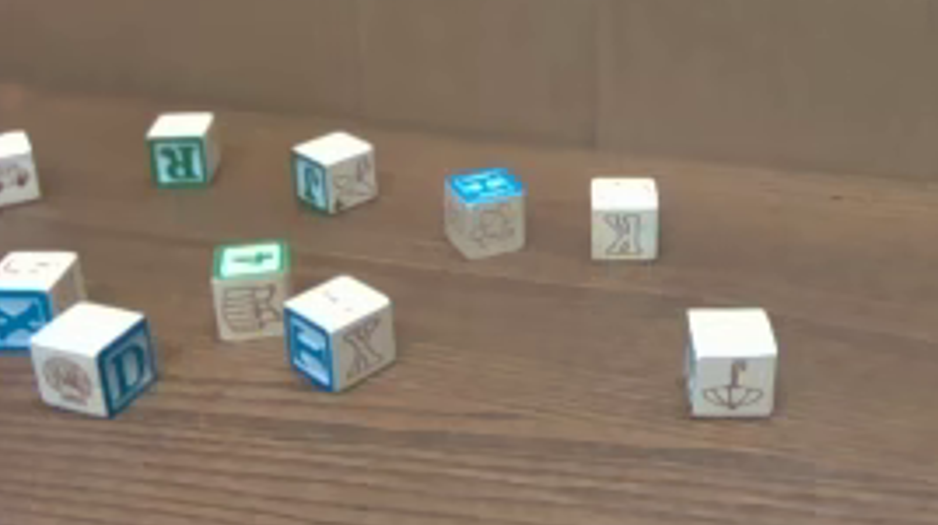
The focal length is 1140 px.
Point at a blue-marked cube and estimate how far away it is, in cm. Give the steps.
Location: (36, 285)
Edges: (29, 253), (29, 344)
Apparent size = 344 − 253 = 91 px
Real size ≈ 3.8 cm
Distance from the camera = focal length × real size ÷ apparent size = 1140 × 3.8 ÷ 91 = 47.6 cm
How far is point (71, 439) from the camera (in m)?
0.412
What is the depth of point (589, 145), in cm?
66.7
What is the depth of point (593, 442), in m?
0.413
